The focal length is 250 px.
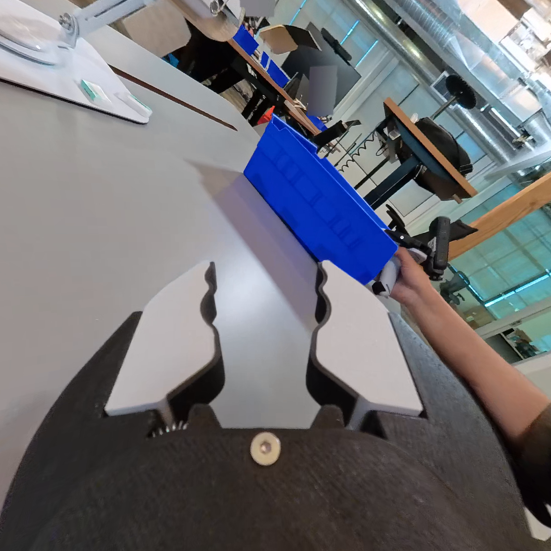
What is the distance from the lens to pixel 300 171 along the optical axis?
0.387 metres

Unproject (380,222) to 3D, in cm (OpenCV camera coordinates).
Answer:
(22.5, -11.2, 53.6)

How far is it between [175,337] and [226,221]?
0.789ft

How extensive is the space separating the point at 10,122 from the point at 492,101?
19.485 ft

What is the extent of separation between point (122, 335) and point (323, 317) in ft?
0.244

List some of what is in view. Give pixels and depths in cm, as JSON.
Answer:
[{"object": "bin", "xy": [319, 207], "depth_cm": 38.8}]

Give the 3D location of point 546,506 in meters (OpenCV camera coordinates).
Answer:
(0.351, 0.300, 0.325)

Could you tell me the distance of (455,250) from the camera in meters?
2.474

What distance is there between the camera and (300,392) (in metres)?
0.212

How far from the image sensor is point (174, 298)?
96 millimetres

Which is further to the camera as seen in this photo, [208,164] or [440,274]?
[440,274]

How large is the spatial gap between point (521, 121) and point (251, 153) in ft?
17.850

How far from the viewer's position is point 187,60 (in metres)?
2.013

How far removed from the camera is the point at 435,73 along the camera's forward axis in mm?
4944

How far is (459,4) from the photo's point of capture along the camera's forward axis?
11.106ft

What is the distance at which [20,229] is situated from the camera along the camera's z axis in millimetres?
137

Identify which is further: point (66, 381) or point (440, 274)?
point (440, 274)

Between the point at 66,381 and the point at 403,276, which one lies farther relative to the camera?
the point at 403,276
